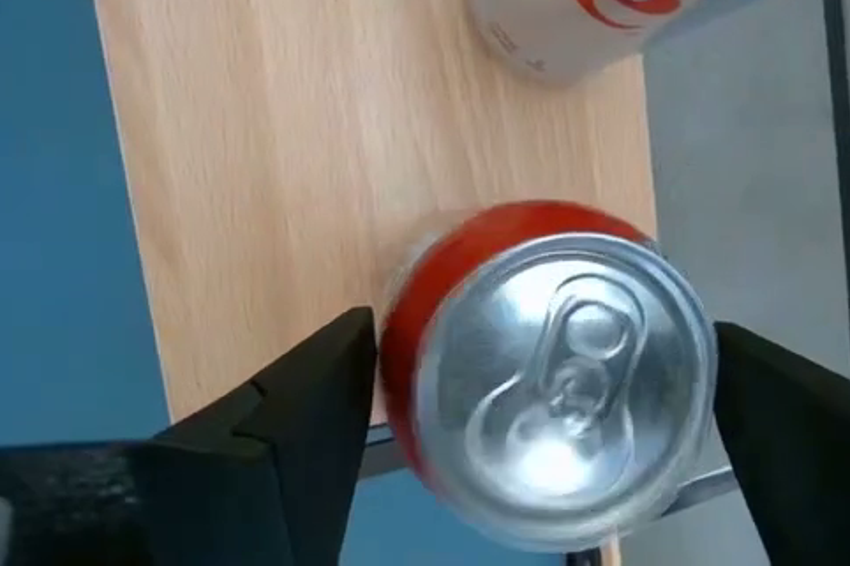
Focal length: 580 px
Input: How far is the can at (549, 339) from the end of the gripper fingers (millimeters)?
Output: 23
